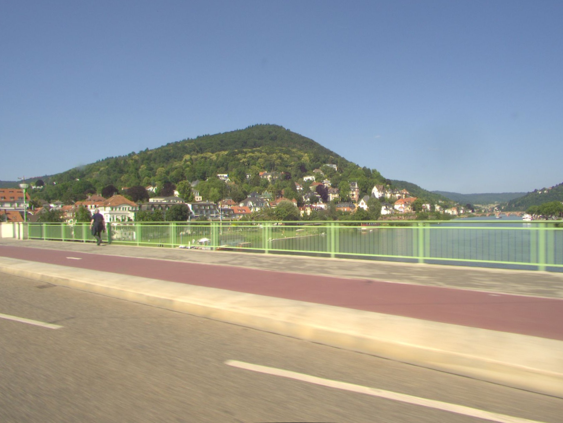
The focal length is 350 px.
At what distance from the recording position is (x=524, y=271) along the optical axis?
7331 millimetres

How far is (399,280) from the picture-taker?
6.82 metres

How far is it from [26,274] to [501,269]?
12077 millimetres

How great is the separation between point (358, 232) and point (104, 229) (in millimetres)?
12808

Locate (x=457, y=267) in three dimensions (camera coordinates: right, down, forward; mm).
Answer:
(4230, 1278, 8101)

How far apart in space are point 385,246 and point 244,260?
4.02 meters

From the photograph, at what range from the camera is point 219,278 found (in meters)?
7.60

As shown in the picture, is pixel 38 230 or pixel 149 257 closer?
pixel 149 257

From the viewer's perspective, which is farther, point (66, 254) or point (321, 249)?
point (66, 254)

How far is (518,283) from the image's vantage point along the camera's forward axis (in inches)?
246

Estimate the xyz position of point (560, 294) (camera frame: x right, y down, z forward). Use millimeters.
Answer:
(4460, 1272, 5322)

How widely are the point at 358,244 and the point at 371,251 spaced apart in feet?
1.36

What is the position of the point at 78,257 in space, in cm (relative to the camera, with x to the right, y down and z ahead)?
(-701, 152, 1221)

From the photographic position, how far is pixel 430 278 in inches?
271

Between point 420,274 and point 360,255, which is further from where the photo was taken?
point 360,255

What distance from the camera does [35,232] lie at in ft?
74.8

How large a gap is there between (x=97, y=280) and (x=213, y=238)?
5442 millimetres

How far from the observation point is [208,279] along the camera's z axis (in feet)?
24.5

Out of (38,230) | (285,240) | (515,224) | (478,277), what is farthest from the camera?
(38,230)

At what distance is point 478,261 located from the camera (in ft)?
25.6

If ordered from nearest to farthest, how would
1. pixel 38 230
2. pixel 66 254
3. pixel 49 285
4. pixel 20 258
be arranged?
pixel 49 285 → pixel 20 258 → pixel 66 254 → pixel 38 230

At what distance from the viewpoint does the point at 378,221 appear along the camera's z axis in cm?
917

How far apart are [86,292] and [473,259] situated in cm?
860
